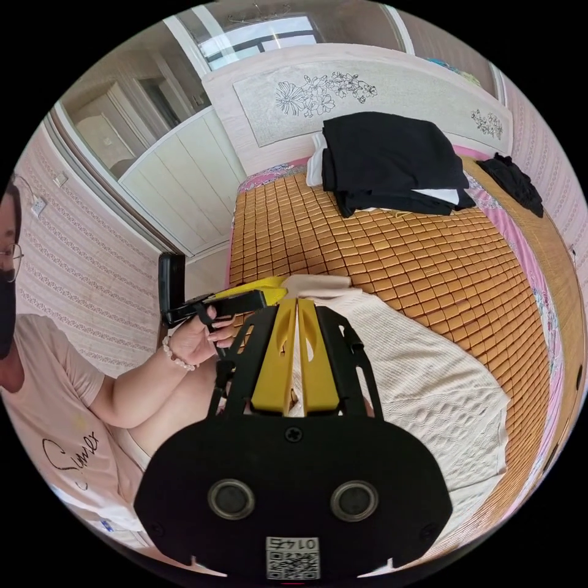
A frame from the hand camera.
Q1. Depth reading at the beige sweater at 422,385? Round it.
A1. 21 centimeters

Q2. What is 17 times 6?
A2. 17 times 6 is 102.

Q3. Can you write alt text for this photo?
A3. Fisheye view of a person holding a gripper beside a bed with clothes laid out on it.

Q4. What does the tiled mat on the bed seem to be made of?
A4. It seems to be made of small bamboo or wooden tiles.

Q5. Can you measure the surface at 229,220 to the beige sweater at 422,385? Round it.
A5. 127 centimeters

Q6. Does the surface at 359,218 or the surface at 203,256 sit farther from the camera?
A6. The surface at 203,256

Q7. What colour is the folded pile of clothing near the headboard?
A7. The folded clothing is mostly black.

